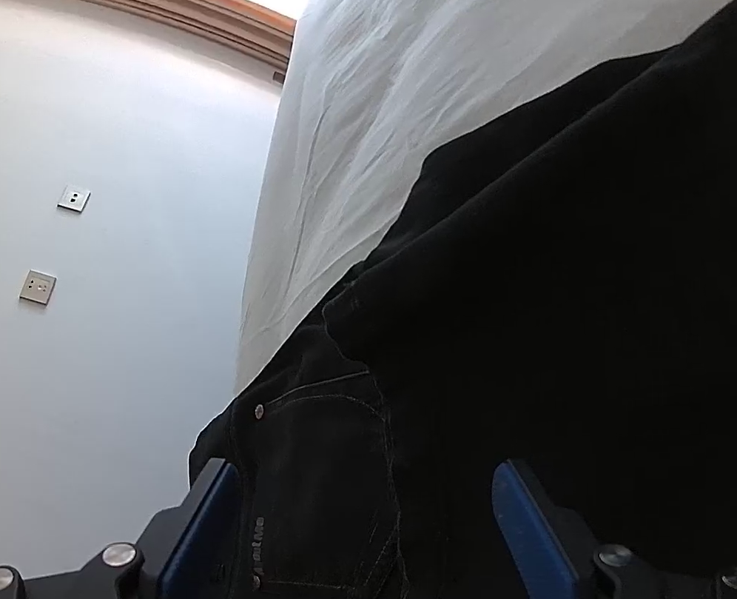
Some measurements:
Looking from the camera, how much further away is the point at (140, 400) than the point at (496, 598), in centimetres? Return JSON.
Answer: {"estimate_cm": 89.2}
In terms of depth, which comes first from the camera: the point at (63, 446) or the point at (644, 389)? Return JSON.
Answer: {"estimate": "point at (644, 389)"}
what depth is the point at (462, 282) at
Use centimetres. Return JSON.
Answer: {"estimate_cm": 16.6}
